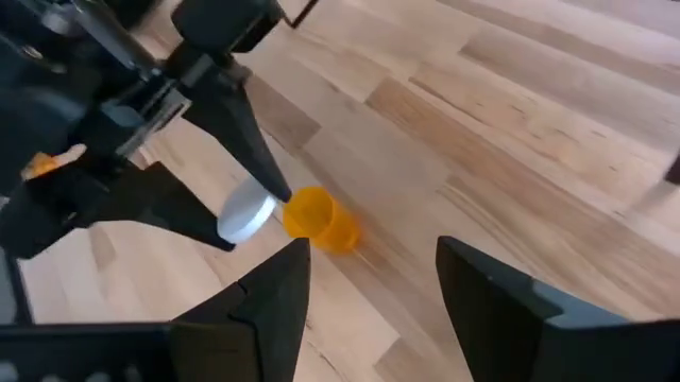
<question>Say whether the arm needs to shift left or right to align with the white cap.</question>
<answer>left</answer>
<question>Tell me how far into the scene the white cap sits, measured from the camera. Answer in m. Digits only.</question>
<answer>0.206</answer>
